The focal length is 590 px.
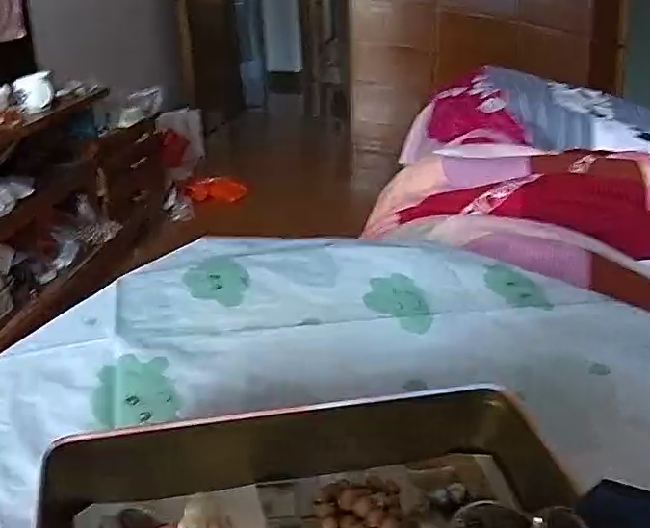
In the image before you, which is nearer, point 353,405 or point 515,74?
point 353,405

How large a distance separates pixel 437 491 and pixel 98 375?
0.600 feet

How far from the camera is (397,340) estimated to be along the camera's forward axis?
34.9cm

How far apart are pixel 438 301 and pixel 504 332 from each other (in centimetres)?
4.9

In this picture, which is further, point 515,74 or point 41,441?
point 515,74

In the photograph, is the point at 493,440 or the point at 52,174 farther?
the point at 52,174

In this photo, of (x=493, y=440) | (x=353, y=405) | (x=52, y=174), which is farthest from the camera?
(x=52, y=174)

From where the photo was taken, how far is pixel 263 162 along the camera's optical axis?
292.2cm

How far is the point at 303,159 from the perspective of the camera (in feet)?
9.91

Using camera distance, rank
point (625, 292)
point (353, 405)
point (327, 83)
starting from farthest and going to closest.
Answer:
point (327, 83) > point (625, 292) > point (353, 405)

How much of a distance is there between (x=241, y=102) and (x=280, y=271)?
3749 mm

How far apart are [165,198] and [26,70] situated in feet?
2.24

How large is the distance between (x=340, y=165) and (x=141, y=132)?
131.4cm

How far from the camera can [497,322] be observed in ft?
1.23

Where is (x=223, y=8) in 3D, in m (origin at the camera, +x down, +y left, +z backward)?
(-1.638, 0.517, -3.455)

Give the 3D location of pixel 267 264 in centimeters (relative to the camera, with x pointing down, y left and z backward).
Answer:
(0.0, 4.0, -41.6)

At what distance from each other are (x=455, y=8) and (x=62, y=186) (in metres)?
2.12

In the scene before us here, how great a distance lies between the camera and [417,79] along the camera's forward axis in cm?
290.4

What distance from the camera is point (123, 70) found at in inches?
94.41

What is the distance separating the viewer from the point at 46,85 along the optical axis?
4.353ft

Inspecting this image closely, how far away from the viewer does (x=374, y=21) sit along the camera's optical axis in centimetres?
283.8

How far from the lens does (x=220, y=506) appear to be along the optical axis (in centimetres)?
22.7

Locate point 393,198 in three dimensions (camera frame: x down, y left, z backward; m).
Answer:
(-0.118, -0.122, -1.040)
